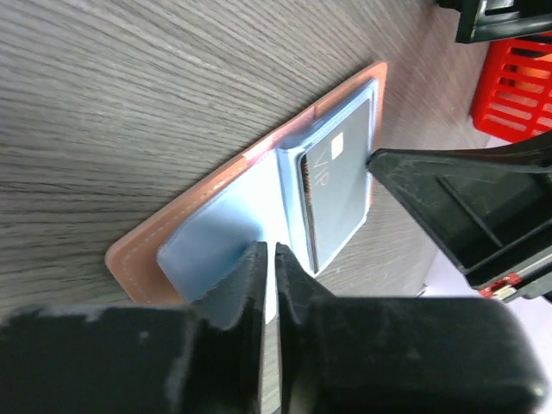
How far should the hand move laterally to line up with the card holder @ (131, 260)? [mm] 41 mm left.
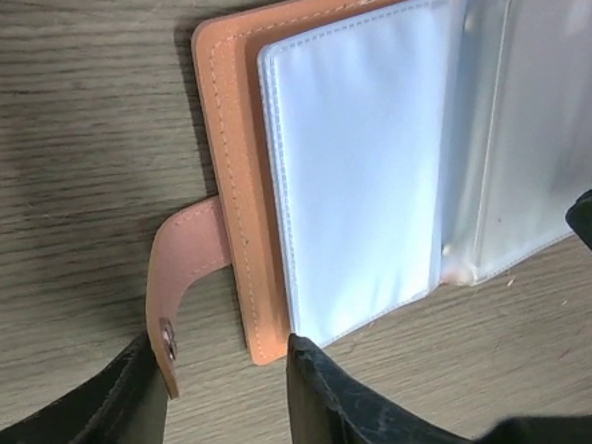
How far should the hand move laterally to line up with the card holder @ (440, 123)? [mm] 59 mm right.
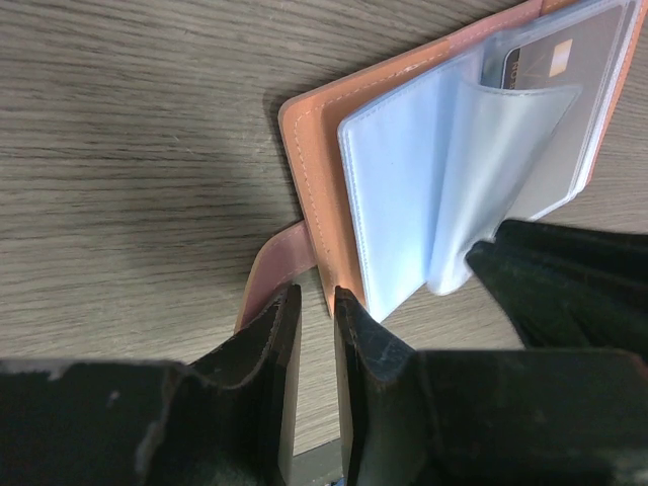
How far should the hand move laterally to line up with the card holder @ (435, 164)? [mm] 42 mm right.
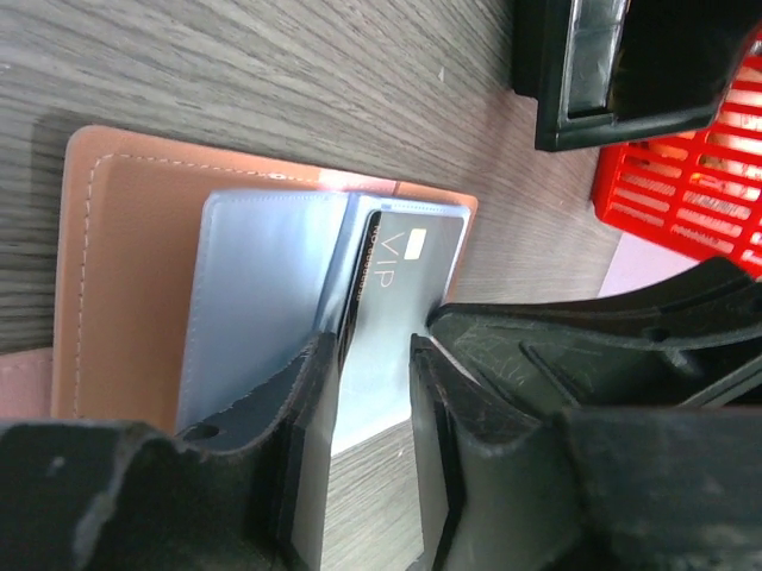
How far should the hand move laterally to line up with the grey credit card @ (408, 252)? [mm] 13 mm right.
